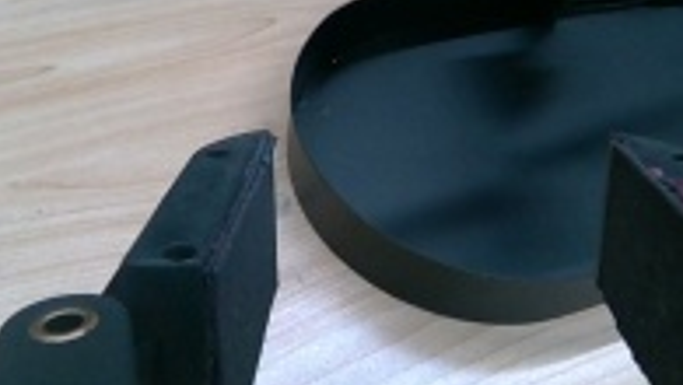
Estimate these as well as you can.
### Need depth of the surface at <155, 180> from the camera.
28.6 cm

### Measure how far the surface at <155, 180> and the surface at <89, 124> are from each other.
3.9 cm

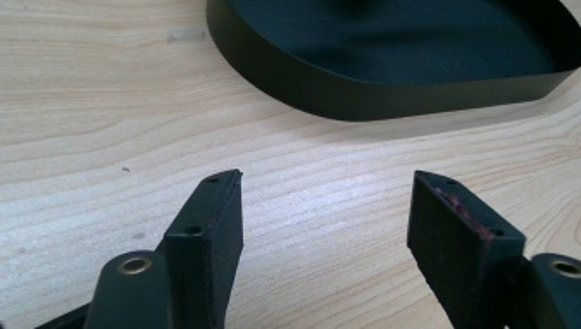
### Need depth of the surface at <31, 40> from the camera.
18.0 cm

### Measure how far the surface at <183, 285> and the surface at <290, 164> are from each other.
11.4 cm

